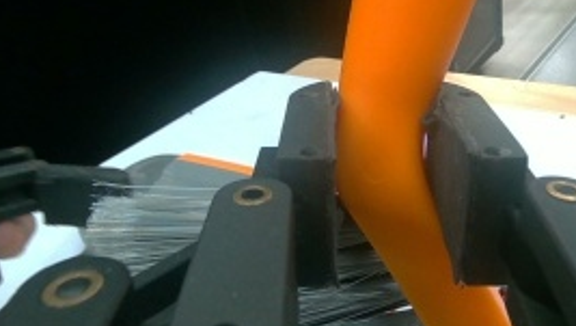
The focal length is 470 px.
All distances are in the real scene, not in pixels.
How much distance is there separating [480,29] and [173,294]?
6.361 feet

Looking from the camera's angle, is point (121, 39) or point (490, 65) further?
point (490, 65)

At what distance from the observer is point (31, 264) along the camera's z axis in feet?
1.300

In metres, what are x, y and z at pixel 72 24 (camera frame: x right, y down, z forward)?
(-0.468, -0.304, 1.065)

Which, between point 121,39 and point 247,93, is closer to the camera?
point 247,93

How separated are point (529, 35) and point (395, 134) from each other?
2395 mm

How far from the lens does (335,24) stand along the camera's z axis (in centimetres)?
151.0

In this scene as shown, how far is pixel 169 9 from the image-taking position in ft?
4.077

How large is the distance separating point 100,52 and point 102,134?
19.3 cm

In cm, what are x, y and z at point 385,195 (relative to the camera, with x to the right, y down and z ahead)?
(2.0, 0.7, 9.6)

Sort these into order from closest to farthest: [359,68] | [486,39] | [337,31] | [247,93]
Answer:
[359,68], [247,93], [337,31], [486,39]

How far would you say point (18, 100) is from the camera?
1.012m

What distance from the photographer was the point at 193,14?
1.305 meters

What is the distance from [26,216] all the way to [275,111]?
35.4 cm

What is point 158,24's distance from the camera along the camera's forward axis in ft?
4.033

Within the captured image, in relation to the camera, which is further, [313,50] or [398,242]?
[313,50]

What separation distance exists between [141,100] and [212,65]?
25.3 centimetres

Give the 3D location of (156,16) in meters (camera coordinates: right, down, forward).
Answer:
(-0.332, -0.376, 1.217)

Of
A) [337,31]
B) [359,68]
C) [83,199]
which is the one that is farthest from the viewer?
[337,31]

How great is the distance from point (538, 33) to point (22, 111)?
213.7 cm

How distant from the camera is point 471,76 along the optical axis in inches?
21.07

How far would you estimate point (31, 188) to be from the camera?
205 mm

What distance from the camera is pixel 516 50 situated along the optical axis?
199.7 cm
